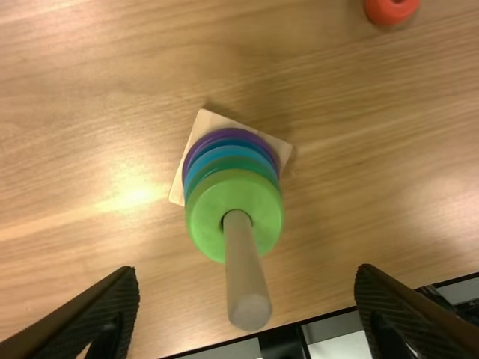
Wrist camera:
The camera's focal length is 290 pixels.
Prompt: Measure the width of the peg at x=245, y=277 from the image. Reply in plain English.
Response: Probably around 13mm.

